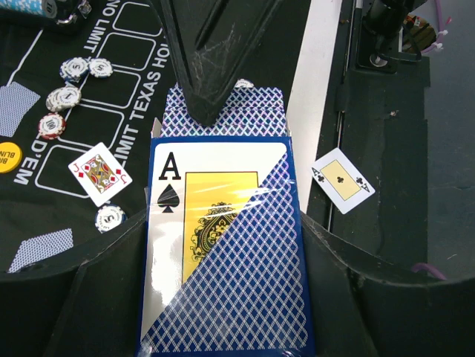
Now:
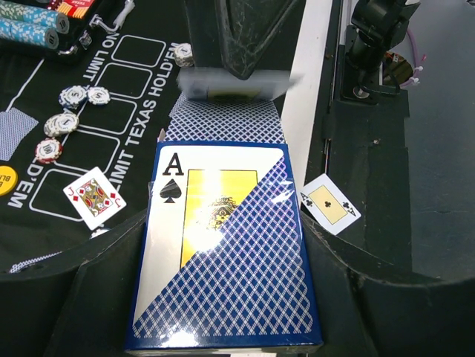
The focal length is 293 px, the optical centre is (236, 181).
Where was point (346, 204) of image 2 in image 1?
[359, 180]
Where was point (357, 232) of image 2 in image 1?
[370, 208]
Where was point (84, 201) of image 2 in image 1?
[89, 177]
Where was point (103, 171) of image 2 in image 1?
[108, 146]
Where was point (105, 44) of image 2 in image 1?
[105, 12]
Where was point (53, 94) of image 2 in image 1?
[54, 67]
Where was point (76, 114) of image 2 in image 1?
[78, 88]
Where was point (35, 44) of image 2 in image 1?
[32, 13]
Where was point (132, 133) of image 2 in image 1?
[136, 107]
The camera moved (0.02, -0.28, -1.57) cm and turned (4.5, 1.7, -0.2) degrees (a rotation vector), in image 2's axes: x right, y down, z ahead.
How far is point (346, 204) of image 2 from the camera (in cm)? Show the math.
Same point in image 1: (359, 180)
Lens distortion: small
Corrected for the turn = (359, 180) rotated by (-4.5, -1.7, 0.2) degrees = (349, 203)
Disparity in x = 349 - 346 = 3 px, too small to triangulate
Estimated depth ≈ 45.4 cm
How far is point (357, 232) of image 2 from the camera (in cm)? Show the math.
Same point in image 1: (370, 208)
Lens distortion: small
Corrected for the turn = (370, 208) rotated by (-4.5, -1.7, 0.2) degrees = (361, 231)
Disparity in x = 361 - 357 = 4 px, too small to triangulate
Estimated depth ≈ 43.6 cm
